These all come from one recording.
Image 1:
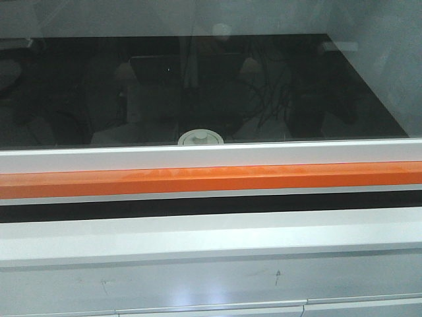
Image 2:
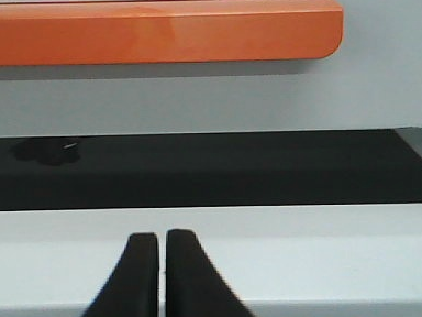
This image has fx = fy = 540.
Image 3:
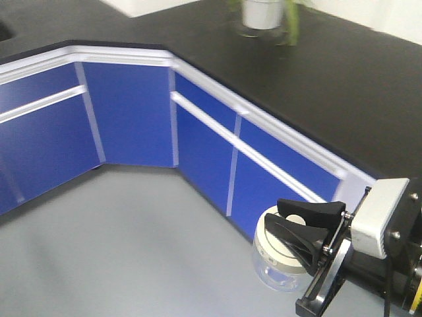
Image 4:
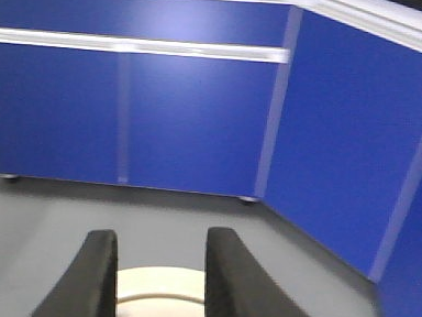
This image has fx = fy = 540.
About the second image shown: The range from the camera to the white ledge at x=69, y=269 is 24 cm.
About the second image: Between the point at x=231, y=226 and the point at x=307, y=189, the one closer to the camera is the point at x=231, y=226.
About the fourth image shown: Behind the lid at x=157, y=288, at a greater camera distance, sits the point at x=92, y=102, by 131 cm.
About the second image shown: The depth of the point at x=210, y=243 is 26 cm.
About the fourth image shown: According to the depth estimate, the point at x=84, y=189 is 169 cm from the camera.
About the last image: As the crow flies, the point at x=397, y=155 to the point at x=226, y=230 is 115 cm.
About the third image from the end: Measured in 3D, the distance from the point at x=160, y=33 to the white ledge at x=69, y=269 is 11 cm.
